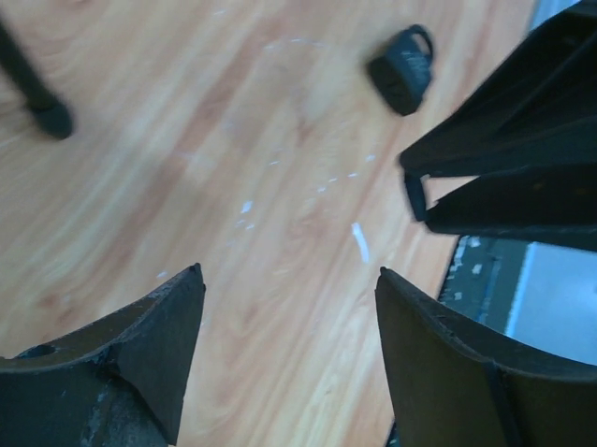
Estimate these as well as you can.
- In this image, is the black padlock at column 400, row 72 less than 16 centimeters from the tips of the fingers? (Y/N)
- N.
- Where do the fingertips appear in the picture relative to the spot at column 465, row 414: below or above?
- Above.
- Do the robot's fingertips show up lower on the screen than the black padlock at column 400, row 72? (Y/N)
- Y.
